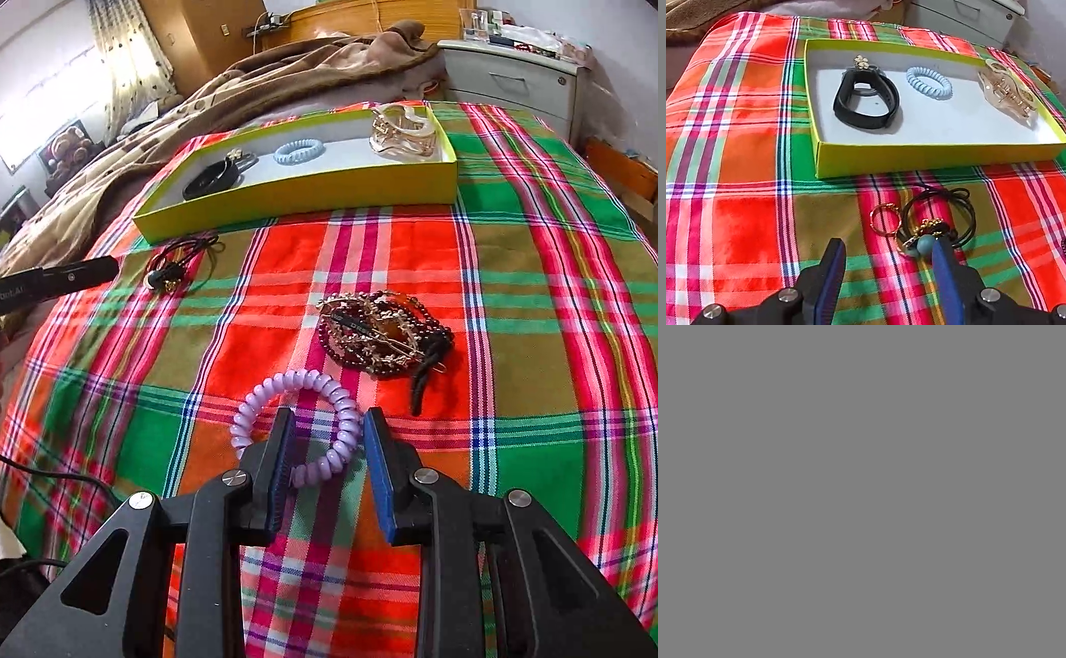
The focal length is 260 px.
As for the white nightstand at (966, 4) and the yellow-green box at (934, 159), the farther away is the white nightstand.
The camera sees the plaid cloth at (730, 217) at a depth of 5.6 inches.
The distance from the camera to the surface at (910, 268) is 5.9 inches.
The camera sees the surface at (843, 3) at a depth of 21.8 inches.
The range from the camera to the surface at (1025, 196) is 8.1 inches.
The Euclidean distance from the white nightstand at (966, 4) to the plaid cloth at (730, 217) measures 38.1 inches.
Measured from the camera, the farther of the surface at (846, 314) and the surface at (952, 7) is the surface at (952, 7).
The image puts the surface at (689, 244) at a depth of 4.9 inches.
